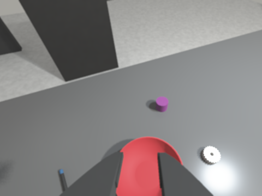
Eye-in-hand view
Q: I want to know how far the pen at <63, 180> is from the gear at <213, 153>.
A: approx 42.0 cm
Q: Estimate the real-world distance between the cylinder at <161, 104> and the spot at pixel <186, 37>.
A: About 241.8 cm.
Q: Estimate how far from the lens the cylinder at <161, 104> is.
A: Maybe 50.4 cm.
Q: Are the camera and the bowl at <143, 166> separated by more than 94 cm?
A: No
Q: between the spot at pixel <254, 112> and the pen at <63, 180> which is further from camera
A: The spot at pixel <254, 112>.
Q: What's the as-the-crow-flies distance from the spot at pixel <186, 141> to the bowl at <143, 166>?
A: Just about 15.5 cm.
